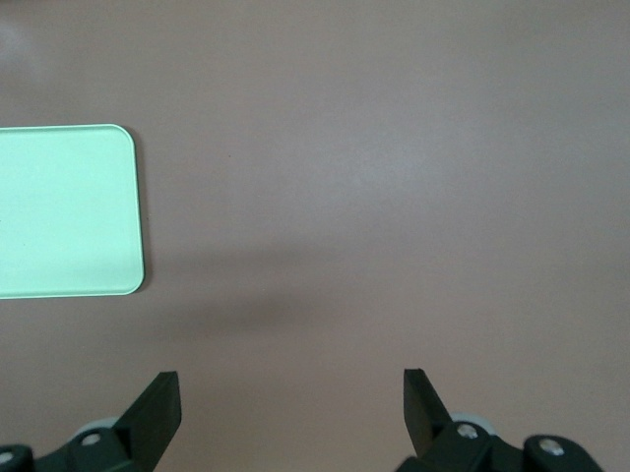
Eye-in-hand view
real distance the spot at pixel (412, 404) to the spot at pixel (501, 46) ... 0.61 m
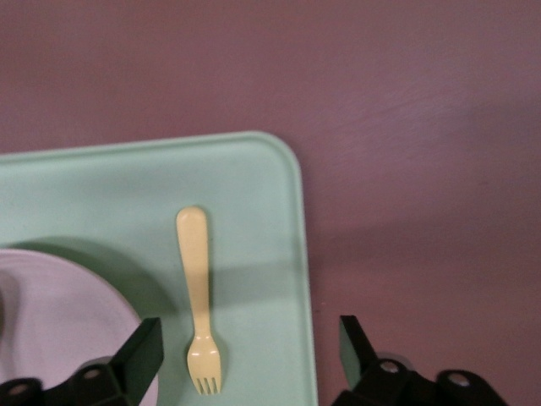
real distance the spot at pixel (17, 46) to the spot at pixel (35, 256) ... 0.15 m
